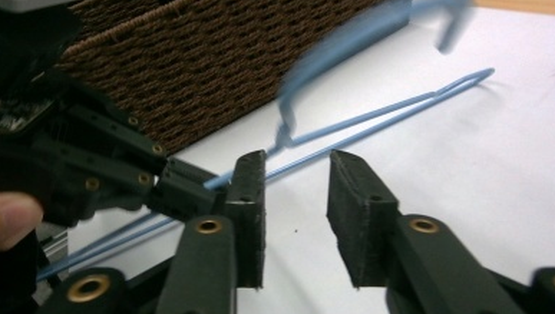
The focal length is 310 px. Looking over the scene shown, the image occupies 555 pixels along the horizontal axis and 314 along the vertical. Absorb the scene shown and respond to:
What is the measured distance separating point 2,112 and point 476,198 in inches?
9.45

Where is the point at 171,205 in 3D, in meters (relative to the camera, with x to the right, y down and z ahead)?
(-0.051, 0.023, 0.149)

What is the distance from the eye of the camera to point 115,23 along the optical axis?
0.43 metres

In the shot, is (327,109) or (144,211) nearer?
(144,211)

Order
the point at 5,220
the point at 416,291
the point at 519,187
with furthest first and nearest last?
the point at 519,187 > the point at 5,220 > the point at 416,291

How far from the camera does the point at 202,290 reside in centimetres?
5.3

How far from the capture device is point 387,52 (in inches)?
13.47

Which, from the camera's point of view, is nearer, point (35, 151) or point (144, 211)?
point (35, 151)

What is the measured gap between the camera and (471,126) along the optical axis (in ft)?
0.76

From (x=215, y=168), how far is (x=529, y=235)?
218 mm

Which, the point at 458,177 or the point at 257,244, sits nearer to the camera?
the point at 257,244

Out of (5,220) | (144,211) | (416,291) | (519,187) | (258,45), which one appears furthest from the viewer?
(258,45)

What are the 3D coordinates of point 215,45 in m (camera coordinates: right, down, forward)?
(-0.054, -0.097, 0.270)

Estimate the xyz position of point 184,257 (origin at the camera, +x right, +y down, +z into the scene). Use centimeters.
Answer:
(-1.9, 2.0, 6.1)

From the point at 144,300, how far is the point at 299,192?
170 mm

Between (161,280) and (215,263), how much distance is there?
0.01 m

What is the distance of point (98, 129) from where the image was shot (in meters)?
0.14

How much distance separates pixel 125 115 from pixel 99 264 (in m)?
0.13

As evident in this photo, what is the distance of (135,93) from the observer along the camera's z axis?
0.26m

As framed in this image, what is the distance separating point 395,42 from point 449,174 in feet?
0.68

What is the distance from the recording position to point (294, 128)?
28.5cm

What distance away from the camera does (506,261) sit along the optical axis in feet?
0.52

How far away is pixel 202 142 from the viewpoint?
30.5 cm
